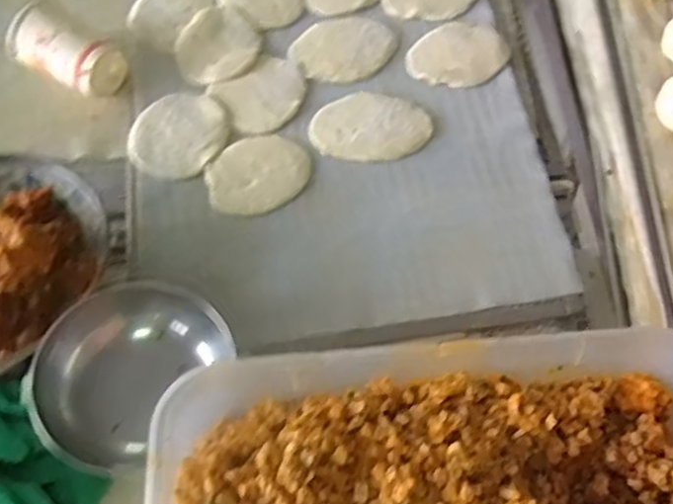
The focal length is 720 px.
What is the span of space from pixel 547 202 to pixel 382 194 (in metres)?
0.161

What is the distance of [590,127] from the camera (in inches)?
30.19

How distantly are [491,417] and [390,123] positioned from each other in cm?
36.1

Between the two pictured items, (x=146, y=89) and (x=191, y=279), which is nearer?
(x=191, y=279)

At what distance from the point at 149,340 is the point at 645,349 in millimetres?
381

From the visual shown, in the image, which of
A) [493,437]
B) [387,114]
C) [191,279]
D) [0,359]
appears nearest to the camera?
[493,437]

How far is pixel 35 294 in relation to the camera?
0.631m

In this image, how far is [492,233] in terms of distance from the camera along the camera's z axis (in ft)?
2.235

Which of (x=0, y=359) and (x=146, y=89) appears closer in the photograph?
(x=0, y=359)

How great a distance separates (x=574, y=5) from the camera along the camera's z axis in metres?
0.847

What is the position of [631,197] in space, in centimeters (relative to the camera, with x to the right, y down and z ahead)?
(28.0, -5.3, 66.0)

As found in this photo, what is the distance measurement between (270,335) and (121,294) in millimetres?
132

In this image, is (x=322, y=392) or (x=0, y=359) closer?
(x=322, y=392)

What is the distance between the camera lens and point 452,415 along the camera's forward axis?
482 millimetres

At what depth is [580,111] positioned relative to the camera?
804 millimetres

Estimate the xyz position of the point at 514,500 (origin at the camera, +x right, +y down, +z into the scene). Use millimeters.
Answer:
(117, 164, 454)

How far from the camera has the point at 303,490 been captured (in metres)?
0.448

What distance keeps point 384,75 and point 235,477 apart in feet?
1.609

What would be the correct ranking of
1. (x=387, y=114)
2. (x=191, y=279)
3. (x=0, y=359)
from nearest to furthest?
(x=0, y=359), (x=191, y=279), (x=387, y=114)

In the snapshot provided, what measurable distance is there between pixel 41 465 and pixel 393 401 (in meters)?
0.272

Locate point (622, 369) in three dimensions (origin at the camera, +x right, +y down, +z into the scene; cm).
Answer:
(21.0, 8.5, 50.2)

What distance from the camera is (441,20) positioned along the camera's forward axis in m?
0.821

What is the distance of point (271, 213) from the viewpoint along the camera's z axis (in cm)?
70.4
